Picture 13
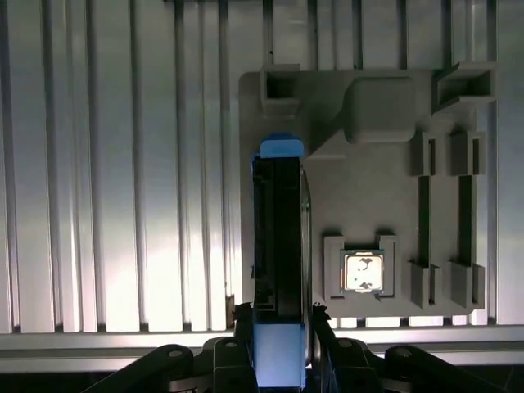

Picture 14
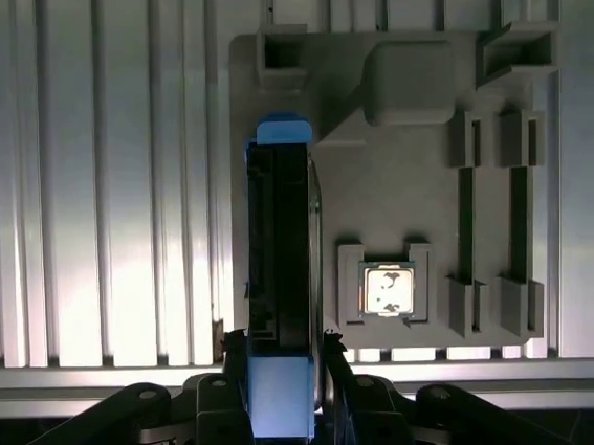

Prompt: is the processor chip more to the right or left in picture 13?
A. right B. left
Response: A. right

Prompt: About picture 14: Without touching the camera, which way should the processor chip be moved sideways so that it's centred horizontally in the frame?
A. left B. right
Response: A. left

